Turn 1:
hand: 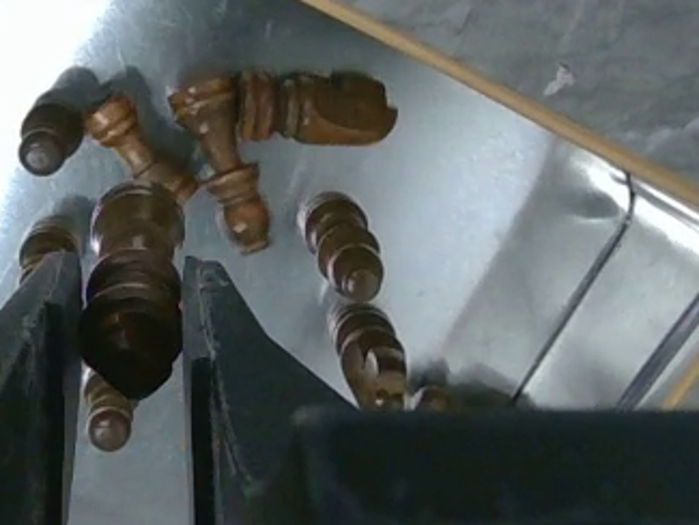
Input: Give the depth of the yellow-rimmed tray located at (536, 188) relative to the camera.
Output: Approximately 25.8 centimeters.
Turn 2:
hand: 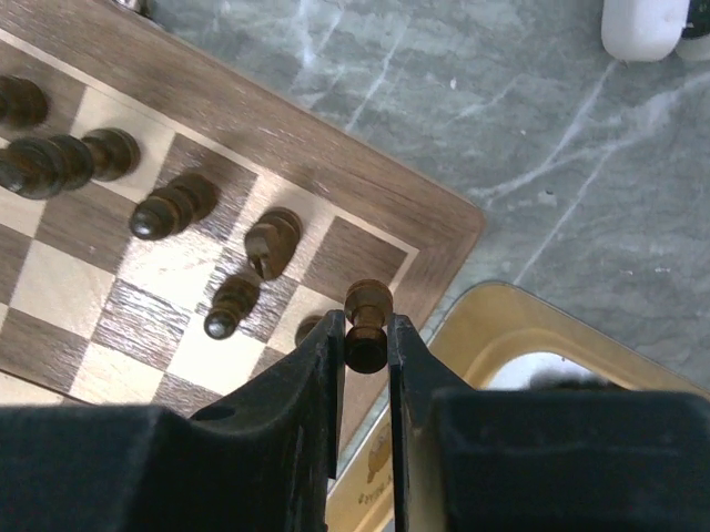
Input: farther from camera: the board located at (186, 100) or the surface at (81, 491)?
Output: The board located at (186, 100), by depth.
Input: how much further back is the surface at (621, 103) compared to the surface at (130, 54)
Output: The surface at (621, 103) sits 2.6 centimeters further back.
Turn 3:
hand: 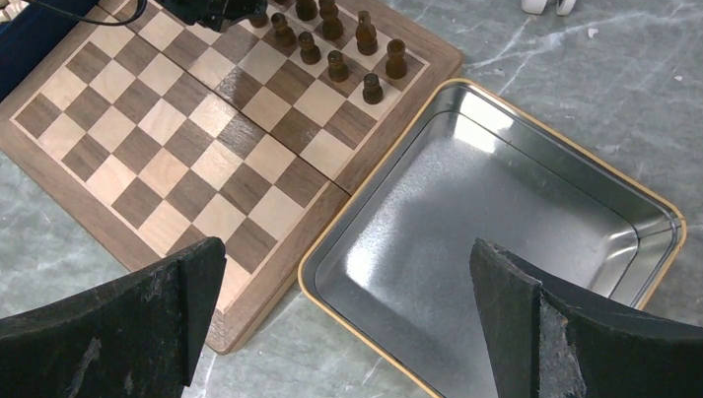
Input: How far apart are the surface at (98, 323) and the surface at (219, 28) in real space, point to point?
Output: Somewhere around 22.1 centimeters.
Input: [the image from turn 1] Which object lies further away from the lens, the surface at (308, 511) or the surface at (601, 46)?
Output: The surface at (601, 46), it's more distant.
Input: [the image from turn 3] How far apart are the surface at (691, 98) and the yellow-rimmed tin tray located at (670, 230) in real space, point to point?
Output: It comes to 13.6 centimeters.
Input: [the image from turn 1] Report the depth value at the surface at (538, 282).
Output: Somewhere near 26.8 centimeters.
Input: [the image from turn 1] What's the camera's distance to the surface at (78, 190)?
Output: 23.4 centimeters from the camera.
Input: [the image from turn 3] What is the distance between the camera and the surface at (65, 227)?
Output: 35.8 centimeters.
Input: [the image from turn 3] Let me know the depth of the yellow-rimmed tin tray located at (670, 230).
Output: 26.5 centimeters or so.
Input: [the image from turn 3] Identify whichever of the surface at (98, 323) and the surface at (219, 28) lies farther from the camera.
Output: My answer is the surface at (219, 28).
